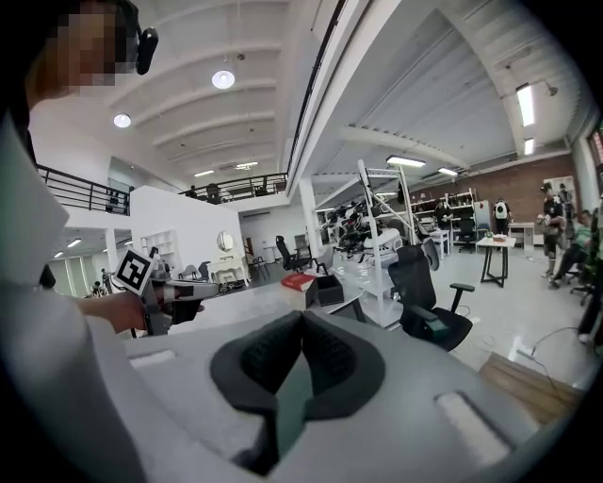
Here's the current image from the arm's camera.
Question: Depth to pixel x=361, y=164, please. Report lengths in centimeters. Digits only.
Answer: 124.6

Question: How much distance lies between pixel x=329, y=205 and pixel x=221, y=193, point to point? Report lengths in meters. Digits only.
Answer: 5.064

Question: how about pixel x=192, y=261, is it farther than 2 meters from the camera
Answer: yes

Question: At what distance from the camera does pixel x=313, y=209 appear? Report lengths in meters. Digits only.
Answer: 3.001

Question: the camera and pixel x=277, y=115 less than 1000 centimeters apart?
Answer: yes

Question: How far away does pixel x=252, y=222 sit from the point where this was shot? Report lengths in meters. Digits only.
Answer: 6.095

